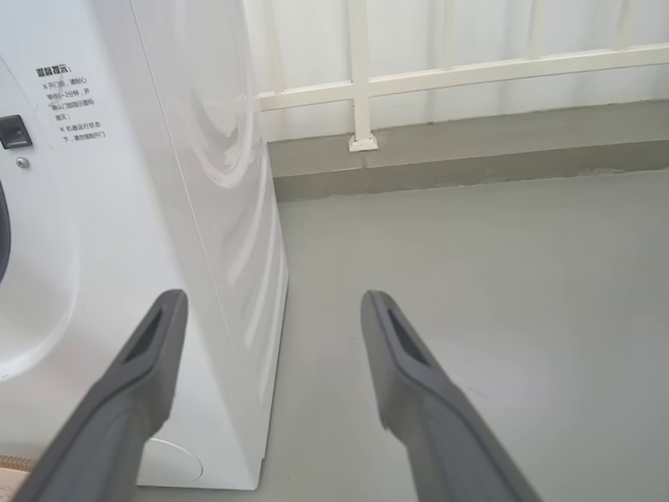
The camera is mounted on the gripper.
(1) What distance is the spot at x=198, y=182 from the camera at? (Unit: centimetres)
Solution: 38.1
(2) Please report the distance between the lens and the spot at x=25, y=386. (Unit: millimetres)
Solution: 402
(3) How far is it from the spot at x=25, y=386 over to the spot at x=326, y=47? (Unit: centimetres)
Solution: 109.0
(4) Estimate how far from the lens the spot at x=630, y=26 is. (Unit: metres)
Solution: 1.201
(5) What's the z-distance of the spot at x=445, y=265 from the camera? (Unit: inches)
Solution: 36.5
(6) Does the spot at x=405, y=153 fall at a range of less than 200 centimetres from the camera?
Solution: yes
